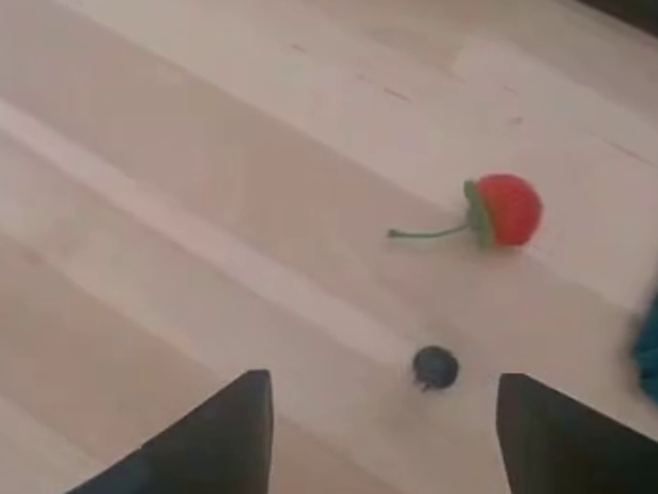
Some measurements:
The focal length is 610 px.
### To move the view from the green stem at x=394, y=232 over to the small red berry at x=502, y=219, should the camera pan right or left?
Right

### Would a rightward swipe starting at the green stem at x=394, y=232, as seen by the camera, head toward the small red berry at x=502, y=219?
Yes

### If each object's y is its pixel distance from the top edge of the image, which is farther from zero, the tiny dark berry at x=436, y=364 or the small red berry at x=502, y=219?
The tiny dark berry

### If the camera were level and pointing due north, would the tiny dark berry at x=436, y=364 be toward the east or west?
East

